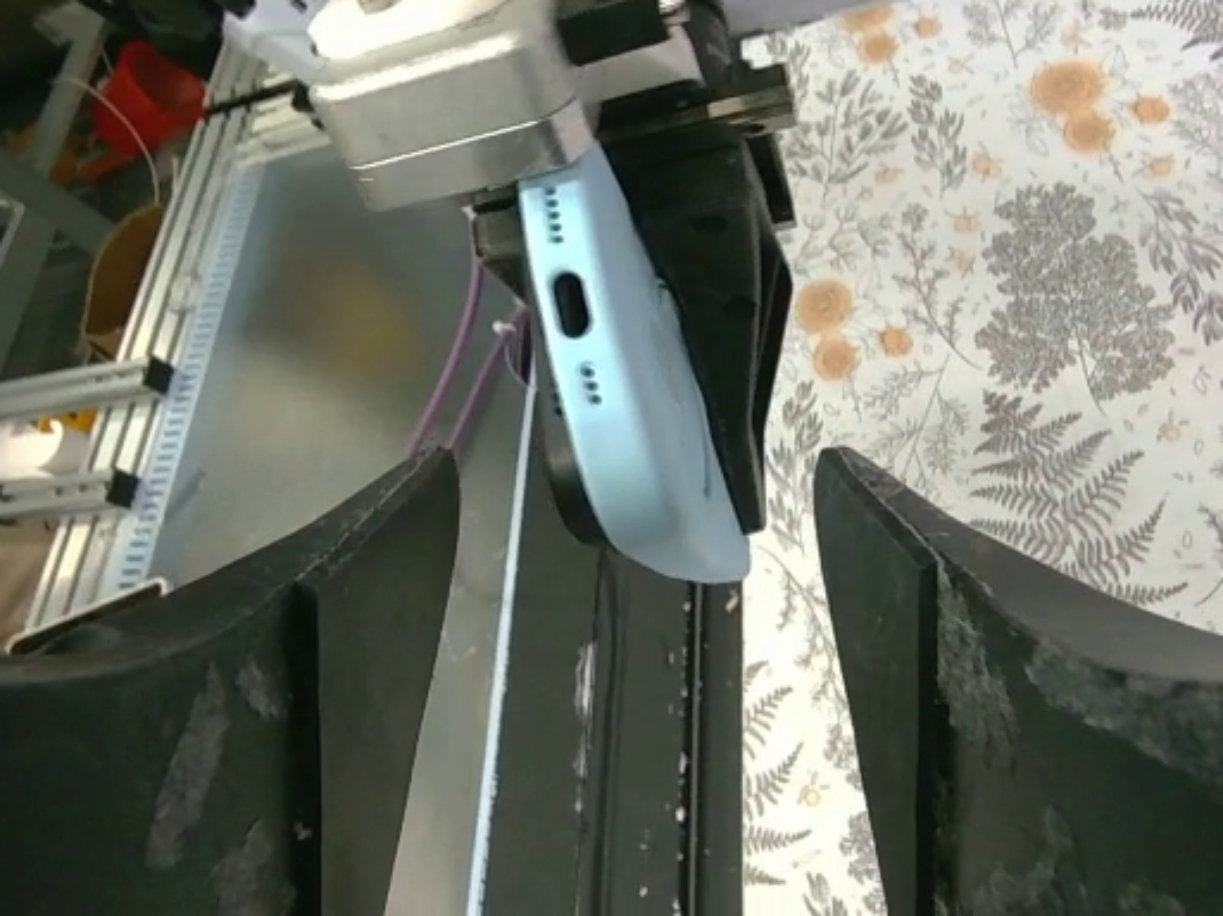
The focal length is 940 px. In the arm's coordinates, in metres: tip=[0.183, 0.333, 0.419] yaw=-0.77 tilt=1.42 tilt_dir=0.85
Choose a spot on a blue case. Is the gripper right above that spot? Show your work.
Blue case: pixel (634, 405)
Going straight down, the gripper lands at: (628, 476)
Offset right in the picture ~ 0.004 m
Offset up in the picture ~ 0.008 m
Picture right, in the arm's axes = (cos(yaw), sin(yaw)) = (cos(-0.77), sin(-0.77)) = (0.718, -0.696)
Picture up, in the arm's axes = (-sin(yaw), cos(yaw)) = (0.696, 0.718)
Move = offset right * picture right + offset up * picture up = 0.004 * (0.718, -0.696) + 0.008 * (0.696, 0.718) = (0.008, 0.003) m
Goal = tip + move = (0.183, 0.333) + (0.008, 0.003) = (0.191, 0.336) m
Length of the move = sqrt(0.008**2 + 0.003**2) = 0.009 m
Lined up (within 0.02 m)? 0.009 < 0.02, so yes
